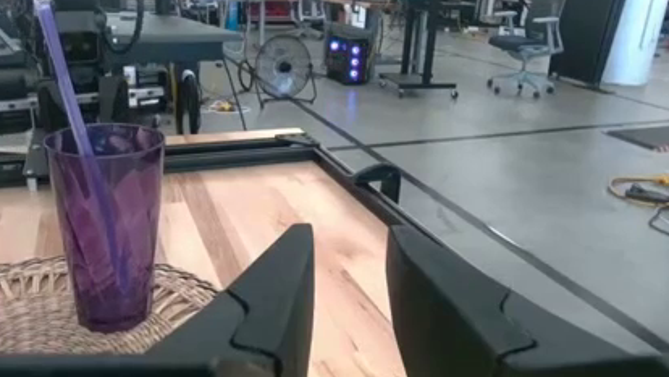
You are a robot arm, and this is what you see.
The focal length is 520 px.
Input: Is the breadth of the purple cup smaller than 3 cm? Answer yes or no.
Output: No
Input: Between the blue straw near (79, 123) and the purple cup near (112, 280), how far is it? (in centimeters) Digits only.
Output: 12.3
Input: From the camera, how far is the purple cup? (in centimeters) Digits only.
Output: 40.2
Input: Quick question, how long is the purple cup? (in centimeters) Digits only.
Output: 16.6
